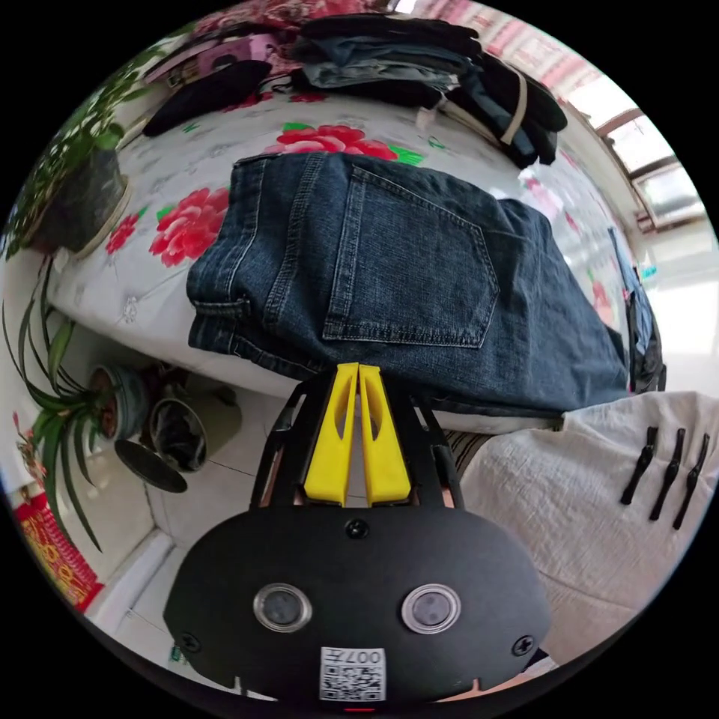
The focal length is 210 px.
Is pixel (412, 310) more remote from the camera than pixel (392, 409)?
Yes.
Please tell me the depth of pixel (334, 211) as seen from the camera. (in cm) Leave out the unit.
14.5
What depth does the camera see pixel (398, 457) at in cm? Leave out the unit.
7.1
